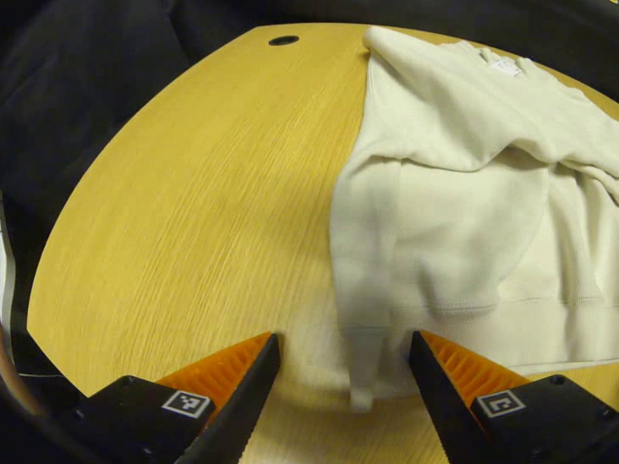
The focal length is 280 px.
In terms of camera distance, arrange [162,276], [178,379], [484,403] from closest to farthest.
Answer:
[484,403], [178,379], [162,276]

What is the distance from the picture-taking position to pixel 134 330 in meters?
0.17

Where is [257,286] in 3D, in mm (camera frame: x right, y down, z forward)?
(-35, 41, 173)

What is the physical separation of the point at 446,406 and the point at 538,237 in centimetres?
15.5

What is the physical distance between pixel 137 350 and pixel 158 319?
41 mm

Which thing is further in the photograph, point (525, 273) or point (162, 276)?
point (162, 276)

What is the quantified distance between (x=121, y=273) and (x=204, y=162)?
0.452ft

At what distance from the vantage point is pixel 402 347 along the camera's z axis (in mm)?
138

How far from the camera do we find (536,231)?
146mm

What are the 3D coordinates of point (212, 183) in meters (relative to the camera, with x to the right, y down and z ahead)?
(-0.084, -0.046, 0.219)

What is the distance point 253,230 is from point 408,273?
112 millimetres

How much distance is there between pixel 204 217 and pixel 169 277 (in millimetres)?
60

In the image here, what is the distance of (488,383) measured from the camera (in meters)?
0.07

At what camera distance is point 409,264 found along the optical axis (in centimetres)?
15.6

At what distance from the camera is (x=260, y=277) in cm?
17.5

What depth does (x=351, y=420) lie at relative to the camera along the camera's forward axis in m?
0.12

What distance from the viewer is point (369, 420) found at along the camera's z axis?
124 mm

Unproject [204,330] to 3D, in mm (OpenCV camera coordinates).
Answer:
(-74, 75, 165)

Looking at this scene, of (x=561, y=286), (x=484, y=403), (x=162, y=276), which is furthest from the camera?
(x=162, y=276)

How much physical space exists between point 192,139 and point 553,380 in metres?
0.34

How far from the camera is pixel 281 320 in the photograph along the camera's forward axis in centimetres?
16.1

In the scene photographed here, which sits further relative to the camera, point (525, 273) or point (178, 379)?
point (525, 273)

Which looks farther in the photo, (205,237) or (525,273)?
(205,237)
